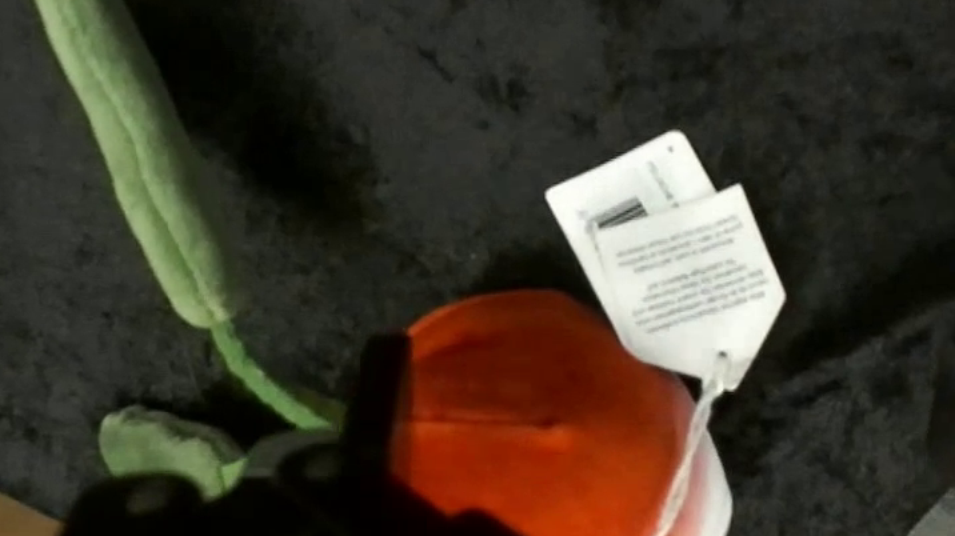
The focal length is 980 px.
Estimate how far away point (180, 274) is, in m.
0.192
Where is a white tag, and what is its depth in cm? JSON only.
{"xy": [692, 295], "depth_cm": 20.3}
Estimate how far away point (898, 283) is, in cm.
21.5
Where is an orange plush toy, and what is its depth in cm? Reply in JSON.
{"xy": [538, 435], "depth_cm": 18.1}
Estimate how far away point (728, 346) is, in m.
0.200
